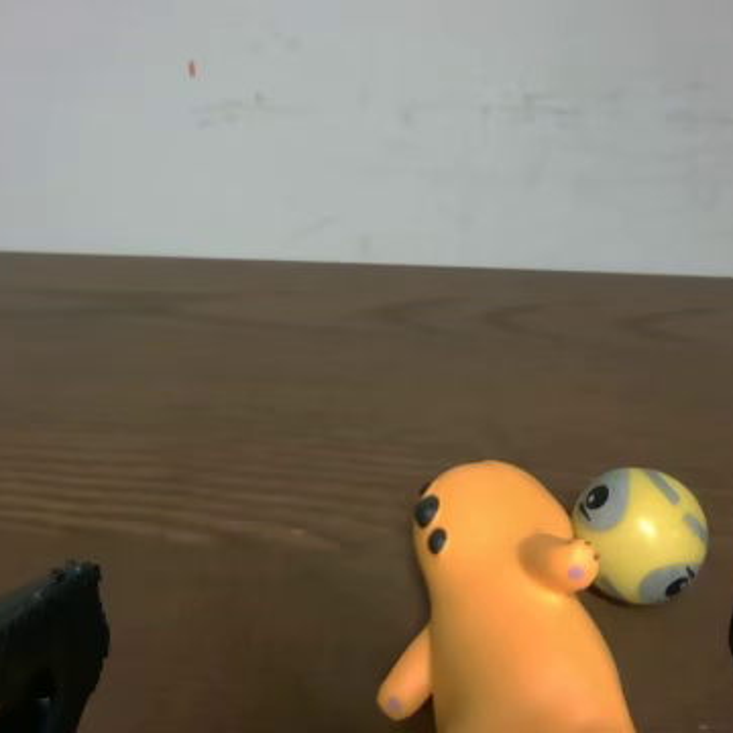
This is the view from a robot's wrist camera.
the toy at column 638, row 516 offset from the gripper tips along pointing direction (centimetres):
15.4
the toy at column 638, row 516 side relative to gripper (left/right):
right
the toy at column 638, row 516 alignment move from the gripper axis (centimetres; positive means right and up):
[9.8, -10.8]
